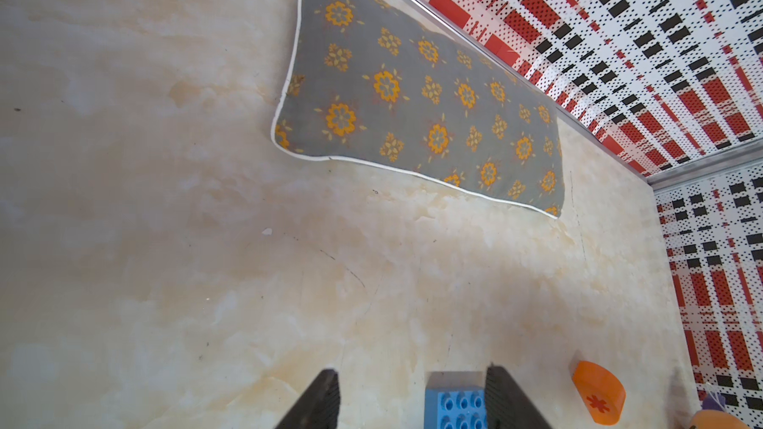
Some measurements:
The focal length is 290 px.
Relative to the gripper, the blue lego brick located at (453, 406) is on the right.
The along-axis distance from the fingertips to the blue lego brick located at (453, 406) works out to 8.4cm.
